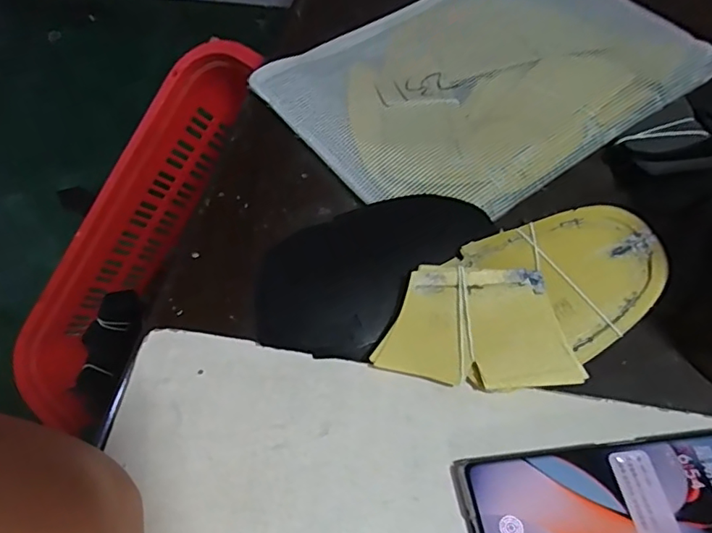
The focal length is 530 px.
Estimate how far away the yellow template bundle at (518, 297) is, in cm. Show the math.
Edges: (370, 363), (668, 266)
Actual size ≈ 19.8 cm
Size in pixels = √((668 - 370)² + (363 - 266)²) = 313 px
Distance from the camera = focal length × actual size / size in pixels = 530 × 19.8 / 313 = 33.5 cm
